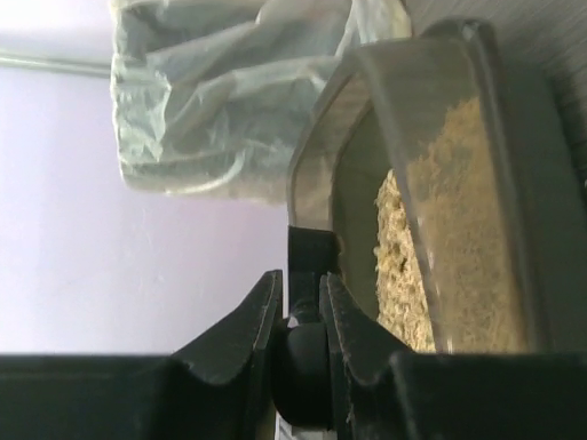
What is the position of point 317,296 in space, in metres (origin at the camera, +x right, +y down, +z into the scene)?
(0.008, 0.024, 0.141)

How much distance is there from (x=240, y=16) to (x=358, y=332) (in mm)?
419

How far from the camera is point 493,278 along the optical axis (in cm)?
18.8

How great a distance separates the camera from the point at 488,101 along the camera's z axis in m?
0.209

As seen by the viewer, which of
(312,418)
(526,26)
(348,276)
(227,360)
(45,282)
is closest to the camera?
(227,360)

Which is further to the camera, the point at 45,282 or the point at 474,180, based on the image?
the point at 45,282

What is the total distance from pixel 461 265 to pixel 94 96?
3.095 ft

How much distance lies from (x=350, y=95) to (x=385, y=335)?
23.5cm

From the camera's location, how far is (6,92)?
0.916 meters

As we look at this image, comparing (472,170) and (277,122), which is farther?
(277,122)

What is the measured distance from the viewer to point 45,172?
2.968ft

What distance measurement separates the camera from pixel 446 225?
0.198m

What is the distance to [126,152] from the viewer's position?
0.446m

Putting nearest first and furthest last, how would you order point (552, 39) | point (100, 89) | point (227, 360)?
point (227, 360), point (552, 39), point (100, 89)

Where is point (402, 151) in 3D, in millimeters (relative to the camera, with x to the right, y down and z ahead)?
(51, -32, 210)

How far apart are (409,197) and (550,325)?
0.258 ft

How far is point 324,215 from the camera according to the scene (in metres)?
0.430

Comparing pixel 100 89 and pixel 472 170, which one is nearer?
pixel 472 170

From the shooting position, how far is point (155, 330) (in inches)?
35.15

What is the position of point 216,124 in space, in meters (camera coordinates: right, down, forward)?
(-0.073, -0.092, 0.436)

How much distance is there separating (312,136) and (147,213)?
26.15 inches

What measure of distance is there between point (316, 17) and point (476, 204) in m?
0.339

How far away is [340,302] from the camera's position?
0.110 meters
